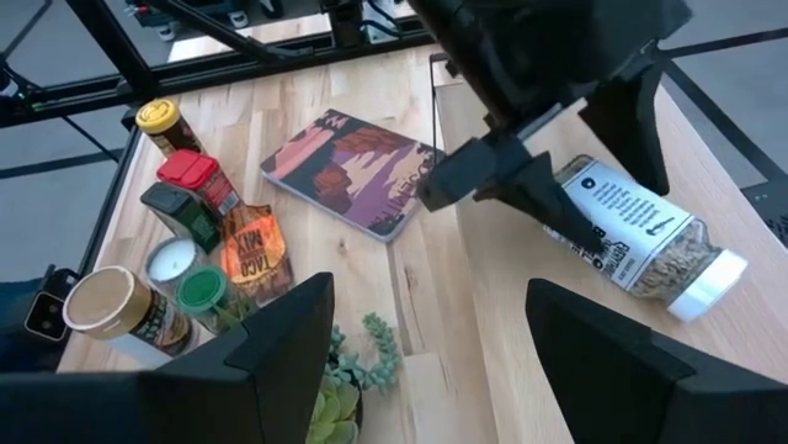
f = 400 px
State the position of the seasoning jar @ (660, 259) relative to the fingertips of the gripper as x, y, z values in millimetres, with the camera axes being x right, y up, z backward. 132, -1, -103
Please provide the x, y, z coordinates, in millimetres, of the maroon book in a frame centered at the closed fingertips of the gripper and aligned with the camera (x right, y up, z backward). -66, 93, -417
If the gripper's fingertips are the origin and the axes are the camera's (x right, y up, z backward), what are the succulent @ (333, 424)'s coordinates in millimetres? -55, -123, -170
